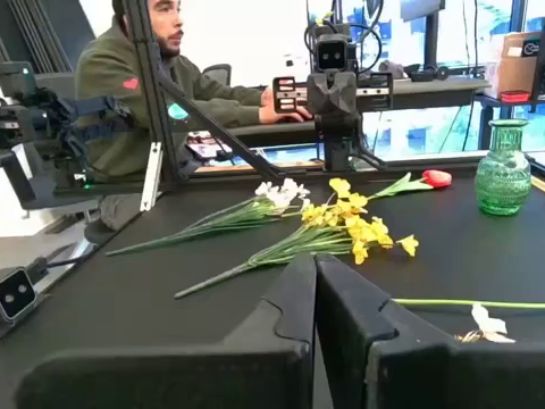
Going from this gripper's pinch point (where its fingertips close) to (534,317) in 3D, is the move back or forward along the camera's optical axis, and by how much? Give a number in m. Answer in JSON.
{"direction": "forward", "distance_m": 0.223}

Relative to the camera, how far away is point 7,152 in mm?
643

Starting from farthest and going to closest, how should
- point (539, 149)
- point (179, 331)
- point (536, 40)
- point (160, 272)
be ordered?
point (539, 149) → point (536, 40) → point (160, 272) → point (179, 331)

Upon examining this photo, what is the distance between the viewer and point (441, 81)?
1114 millimetres

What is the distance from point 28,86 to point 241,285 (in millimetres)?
582

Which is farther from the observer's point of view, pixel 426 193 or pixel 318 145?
pixel 318 145

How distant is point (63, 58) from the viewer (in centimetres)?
289.3

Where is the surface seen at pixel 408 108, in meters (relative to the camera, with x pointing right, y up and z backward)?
(0.390, 0.275, -1.043)

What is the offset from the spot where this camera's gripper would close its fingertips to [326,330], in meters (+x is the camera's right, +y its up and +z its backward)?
(-0.002, -0.011, 0.023)

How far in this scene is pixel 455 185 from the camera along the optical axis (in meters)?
0.67

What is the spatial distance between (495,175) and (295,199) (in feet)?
1.04

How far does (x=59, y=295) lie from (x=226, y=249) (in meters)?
0.21

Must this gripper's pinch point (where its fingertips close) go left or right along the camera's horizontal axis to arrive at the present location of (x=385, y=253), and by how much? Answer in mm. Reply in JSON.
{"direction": "right", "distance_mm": 129}

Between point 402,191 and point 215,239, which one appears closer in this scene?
point 215,239

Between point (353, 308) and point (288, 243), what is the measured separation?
1.387 feet

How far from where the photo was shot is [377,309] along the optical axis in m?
0.07

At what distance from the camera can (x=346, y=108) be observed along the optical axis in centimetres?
54.4

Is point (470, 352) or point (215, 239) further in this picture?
point (215, 239)

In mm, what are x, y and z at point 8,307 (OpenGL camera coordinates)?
(-281, -110, -401)

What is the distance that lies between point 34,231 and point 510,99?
10.936 ft

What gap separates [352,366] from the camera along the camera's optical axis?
0.07 meters

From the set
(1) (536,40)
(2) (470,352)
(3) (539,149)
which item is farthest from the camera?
(3) (539,149)

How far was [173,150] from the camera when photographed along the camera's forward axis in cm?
77.6

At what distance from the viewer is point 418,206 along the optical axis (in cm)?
59.2

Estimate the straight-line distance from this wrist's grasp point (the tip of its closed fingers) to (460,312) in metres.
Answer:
0.30

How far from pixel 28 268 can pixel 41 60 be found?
10.070 feet

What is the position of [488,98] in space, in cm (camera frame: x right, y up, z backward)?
(130.9, 64.2, -216.9)
